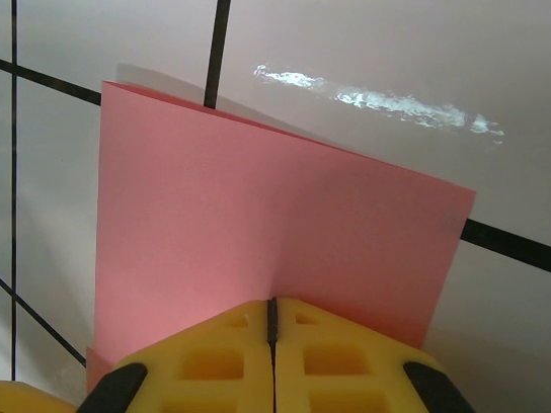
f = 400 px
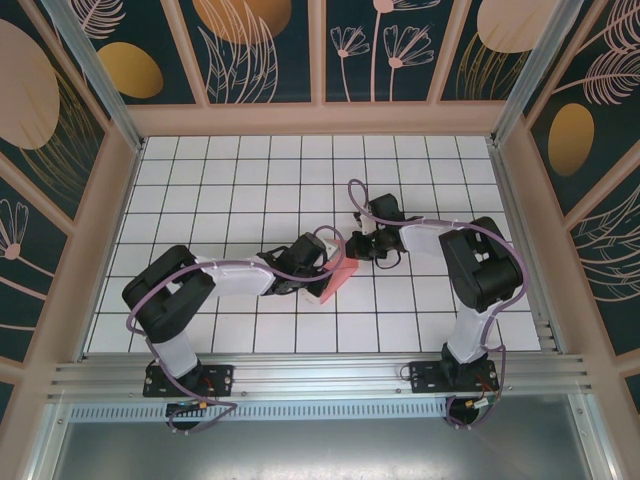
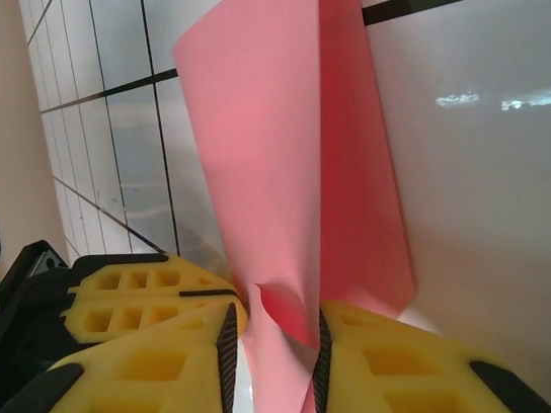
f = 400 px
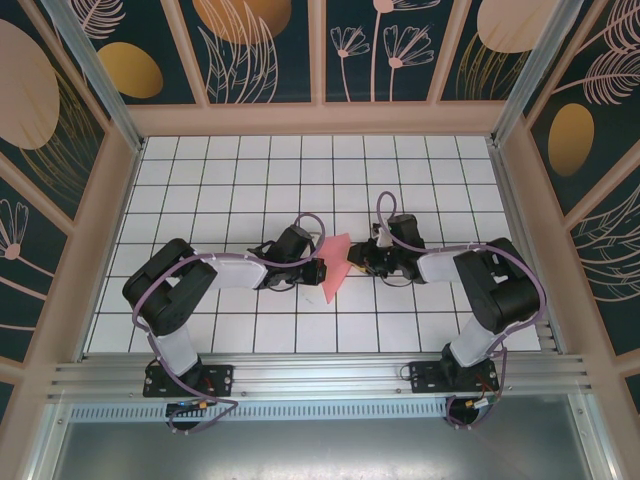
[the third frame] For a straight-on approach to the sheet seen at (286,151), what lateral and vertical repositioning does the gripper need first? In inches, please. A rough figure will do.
0 inches right, 1 inch up
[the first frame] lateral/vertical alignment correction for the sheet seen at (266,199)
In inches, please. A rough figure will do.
0 inches left, 1 inch up
